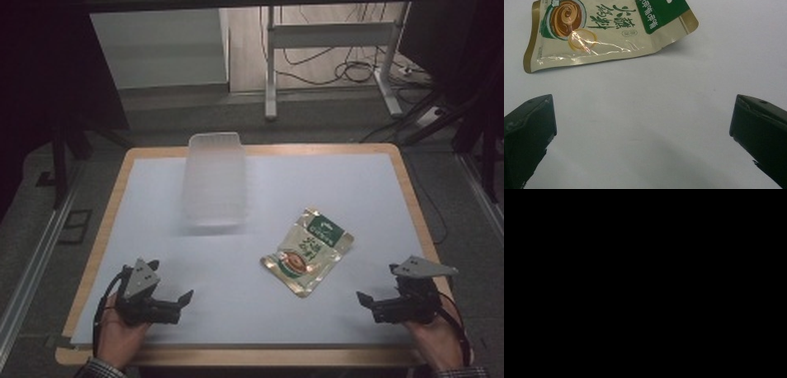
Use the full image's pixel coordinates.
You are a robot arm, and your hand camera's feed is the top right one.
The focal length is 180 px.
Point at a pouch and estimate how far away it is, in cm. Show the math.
Location: (610, 26)
Edges: (530, 36), (692, 12)
Size in the image = sqrt((692 - 530)^2 + (36 - 12)^2) = 164 px
Real size ≈ 17.9 cm
Depth = focal length * real size / size in the image = 180 * 17.9 / 164 = 19.6 cm
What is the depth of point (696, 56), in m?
0.186
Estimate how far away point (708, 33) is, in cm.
20.4
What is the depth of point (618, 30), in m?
0.201
